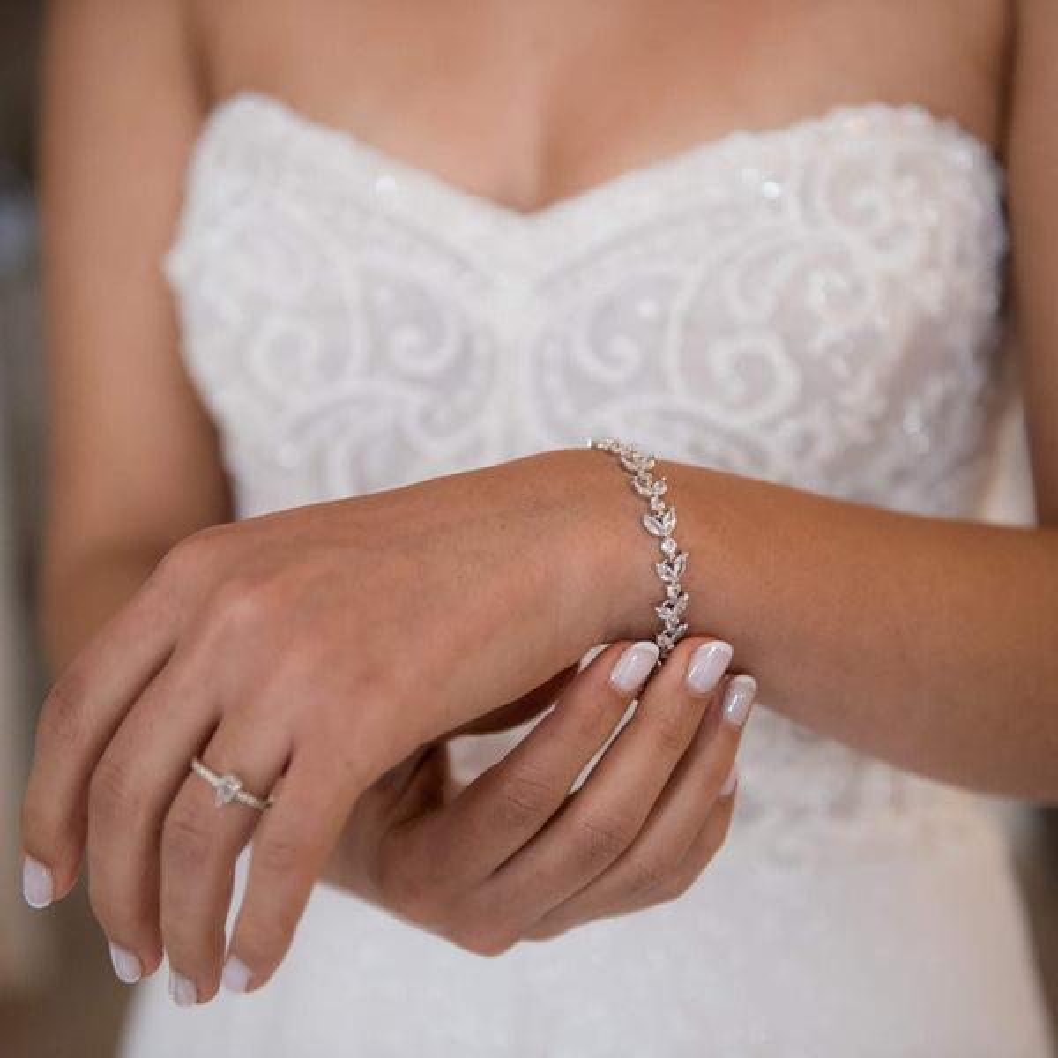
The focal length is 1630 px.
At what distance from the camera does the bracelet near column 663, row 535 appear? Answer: 40.8 cm, roughly.
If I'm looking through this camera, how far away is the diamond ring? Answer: Roughly 36.2 cm.
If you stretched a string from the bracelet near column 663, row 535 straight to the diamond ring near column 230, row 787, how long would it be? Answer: About 12.3 cm apart.
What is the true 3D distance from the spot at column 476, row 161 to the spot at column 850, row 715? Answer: They're about 22.5 cm apart.
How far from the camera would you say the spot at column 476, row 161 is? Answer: The camera is 54.2 cm from the spot at column 476, row 161.
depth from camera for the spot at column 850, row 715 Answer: About 44.3 cm.
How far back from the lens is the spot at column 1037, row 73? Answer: The spot at column 1037, row 73 sits about 48.8 cm away.
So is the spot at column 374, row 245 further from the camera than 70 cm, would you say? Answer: Nope
